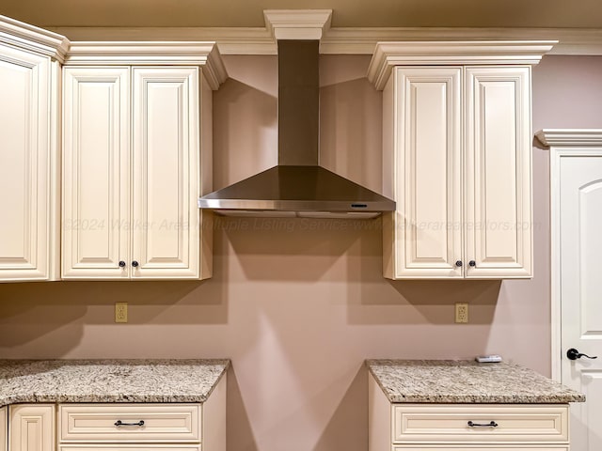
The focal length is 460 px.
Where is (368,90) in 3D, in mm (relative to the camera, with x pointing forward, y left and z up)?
(2576, -379, 761)

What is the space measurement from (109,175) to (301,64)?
1.12 meters

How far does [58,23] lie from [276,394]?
93.0 inches

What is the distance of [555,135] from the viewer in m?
2.51

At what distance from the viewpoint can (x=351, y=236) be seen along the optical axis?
256 cm

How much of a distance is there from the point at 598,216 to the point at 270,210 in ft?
6.10

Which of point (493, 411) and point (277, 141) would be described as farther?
point (277, 141)

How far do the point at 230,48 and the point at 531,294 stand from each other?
218cm

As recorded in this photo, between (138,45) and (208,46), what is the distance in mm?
328

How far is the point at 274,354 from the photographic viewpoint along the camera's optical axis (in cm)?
253

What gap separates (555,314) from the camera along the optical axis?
8.34 ft

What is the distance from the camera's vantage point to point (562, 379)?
8.36 feet

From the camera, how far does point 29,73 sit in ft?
6.90

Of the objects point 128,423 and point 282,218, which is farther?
point 282,218

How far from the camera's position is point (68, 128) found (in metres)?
2.19

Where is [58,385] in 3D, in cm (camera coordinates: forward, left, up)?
(201, 107, -71)

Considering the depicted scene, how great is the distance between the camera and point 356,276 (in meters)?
2.55

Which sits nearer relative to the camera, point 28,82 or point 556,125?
point 28,82

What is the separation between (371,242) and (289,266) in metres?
0.48

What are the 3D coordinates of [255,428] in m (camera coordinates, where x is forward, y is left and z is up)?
(2.52, 0.25, -1.12)

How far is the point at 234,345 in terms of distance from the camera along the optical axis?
2527 mm
